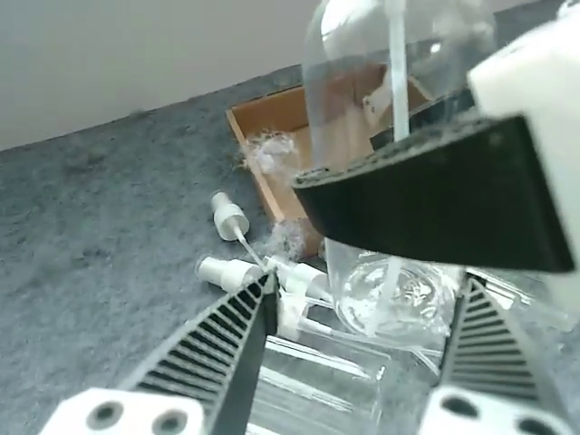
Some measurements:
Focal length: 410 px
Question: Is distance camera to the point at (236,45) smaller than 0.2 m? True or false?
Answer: false

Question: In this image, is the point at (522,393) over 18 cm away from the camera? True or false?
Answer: false

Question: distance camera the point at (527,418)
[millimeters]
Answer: around 70 mm

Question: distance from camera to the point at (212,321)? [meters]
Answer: around 0.106 m

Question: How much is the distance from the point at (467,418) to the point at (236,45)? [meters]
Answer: around 0.448 m

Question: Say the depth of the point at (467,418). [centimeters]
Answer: around 7.2 cm

